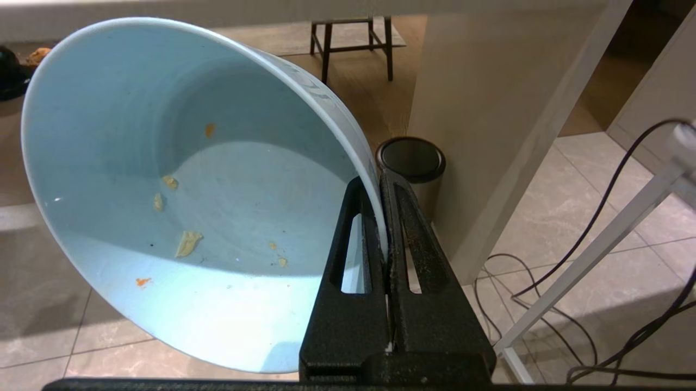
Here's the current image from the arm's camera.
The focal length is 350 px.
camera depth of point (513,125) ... 719 mm
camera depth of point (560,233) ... 1195 mm
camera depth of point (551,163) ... 1428 mm
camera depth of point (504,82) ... 723 mm
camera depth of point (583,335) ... 967 mm
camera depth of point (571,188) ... 1335 mm
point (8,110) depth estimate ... 1673 mm
